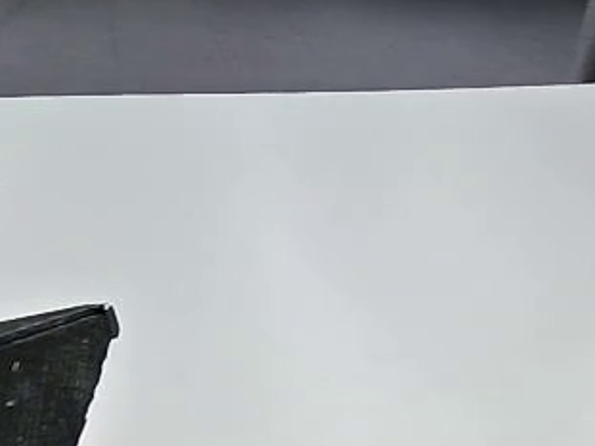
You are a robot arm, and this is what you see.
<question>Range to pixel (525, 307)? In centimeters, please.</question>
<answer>Pixel (525, 307) sits about 27.9 centimeters away.</answer>
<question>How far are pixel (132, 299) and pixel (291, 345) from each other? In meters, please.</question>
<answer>0.080 meters or so.</answer>
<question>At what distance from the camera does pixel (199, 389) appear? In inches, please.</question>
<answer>Approximately 9.3 inches.</answer>
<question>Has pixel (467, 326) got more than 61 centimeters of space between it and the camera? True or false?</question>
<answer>False.</answer>
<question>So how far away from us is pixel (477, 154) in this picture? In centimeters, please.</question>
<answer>43.1 centimeters or so.</answer>
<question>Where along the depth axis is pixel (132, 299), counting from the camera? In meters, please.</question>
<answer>Around 0.285 meters.</answer>
